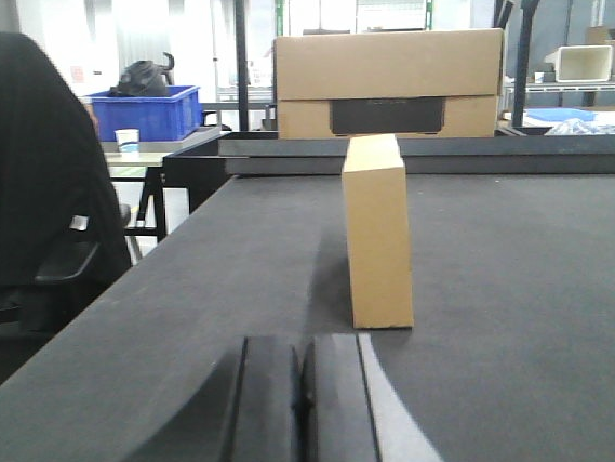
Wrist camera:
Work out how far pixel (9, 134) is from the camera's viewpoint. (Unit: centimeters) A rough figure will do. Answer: 110
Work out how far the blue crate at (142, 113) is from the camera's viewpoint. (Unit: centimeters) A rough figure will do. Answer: 174
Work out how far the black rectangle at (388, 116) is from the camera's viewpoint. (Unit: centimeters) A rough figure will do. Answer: 112
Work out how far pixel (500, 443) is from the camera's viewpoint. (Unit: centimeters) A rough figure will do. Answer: 35
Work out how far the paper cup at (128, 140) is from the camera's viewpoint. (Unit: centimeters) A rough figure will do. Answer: 166
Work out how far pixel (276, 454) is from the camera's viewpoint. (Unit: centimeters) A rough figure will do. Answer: 8
